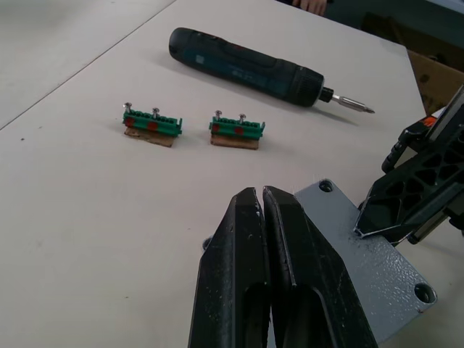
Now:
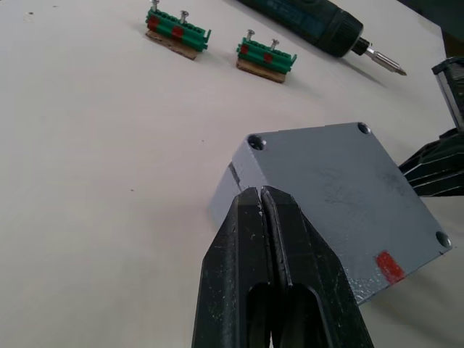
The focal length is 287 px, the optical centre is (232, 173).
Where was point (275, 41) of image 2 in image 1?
[242, 116]
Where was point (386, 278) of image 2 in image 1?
out of view
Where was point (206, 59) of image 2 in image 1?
[183, 142]
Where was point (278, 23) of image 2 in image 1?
[246, 86]
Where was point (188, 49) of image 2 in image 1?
[165, 138]
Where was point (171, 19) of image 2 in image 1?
[145, 116]
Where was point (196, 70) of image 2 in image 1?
[174, 157]
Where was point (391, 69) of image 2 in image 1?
[359, 110]
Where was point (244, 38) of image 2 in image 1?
[214, 118]
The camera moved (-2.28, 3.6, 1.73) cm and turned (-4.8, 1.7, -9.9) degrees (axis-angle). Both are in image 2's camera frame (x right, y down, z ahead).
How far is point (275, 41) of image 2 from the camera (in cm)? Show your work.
In image 1: (242, 116)
Lens distortion: small
Without the rotation = (242, 116) rotated by (4.8, -1.7, 9.9) degrees = (246, 93)
Parallax in y = 93 − 41 = 52 px
Pixels from centre = 93 − 173 = -80 px
Depth = (focal length × move down − pixels from centre × move ahead) / parallax = (287 × 3.6 − (-80) × 1.73) / 52 = (1033.2 − (-138.4)) / 52 = 1171.6 / 52 = 22.5 cm
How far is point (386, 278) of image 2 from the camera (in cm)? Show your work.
In image 1: out of view, so can't triangulate
Estimated depth ≈ 10.6 cm
